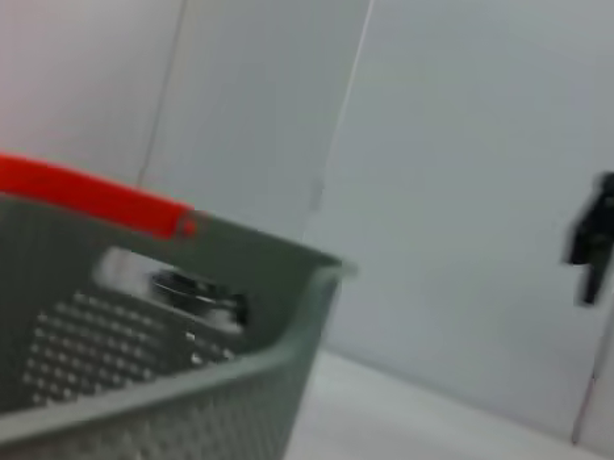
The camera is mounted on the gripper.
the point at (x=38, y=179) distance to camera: 51 centimetres
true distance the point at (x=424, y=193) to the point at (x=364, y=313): 17 centimetres
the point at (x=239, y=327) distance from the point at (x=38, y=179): 16 centimetres
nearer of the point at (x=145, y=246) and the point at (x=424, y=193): the point at (x=145, y=246)
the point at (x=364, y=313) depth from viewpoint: 102 centimetres
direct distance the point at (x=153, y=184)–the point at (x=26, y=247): 20 centimetres
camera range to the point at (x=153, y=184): 71 centimetres
